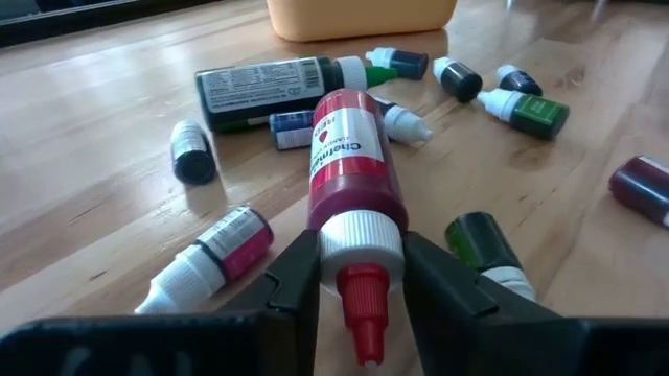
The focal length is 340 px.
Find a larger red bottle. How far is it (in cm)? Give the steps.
Pixel: (359, 218)
Edges: (307, 225), (405, 230)
Apparent size = sqrt((405 - 307)^2 + (230 - 225)^2) = 98 px
True size ≈ 3.2 cm
Depth = focal length * true size / apparent size = 340 * 3.2 / 98 = 11.1 cm
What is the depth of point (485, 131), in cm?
19.9
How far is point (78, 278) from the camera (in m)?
0.13
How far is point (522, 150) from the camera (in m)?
0.18
